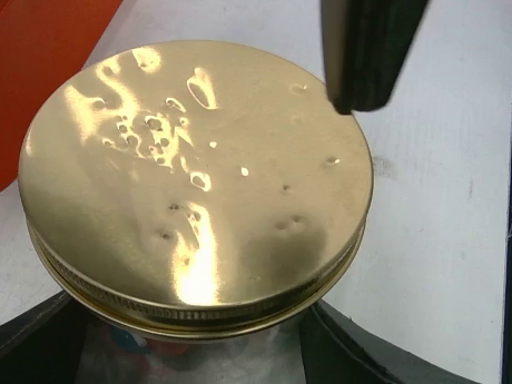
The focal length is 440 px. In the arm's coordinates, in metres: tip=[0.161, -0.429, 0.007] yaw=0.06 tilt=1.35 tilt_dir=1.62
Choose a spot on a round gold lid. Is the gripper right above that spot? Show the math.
Round gold lid: at (194, 177)
Spot straight below the gripper: (191, 304)
Error right in the image: about 0.000 m
Error up in the image: about 0.006 m
Image right, in the arm's axes = (cos(yaw), sin(yaw)) = (cos(0.06), sin(0.06)) = (0.998, 0.060)
Image up, in the arm's axes = (-sin(yaw), cos(yaw)) = (-0.060, 0.998)
Move = error right * image right + error up * image up = 0.000 * (0.998, 0.060) + 0.006 * (-0.060, 0.998) = (0.000, 0.006) m
New position = tip + move = (0.161, -0.429) + (0.000, 0.006) = (0.161, -0.423) m
Length of the move = sqrt(0.000^2 + 0.006^2) = 0.006 m
Lined up (within 0.02 m)? 0.006 < 0.02, so yes
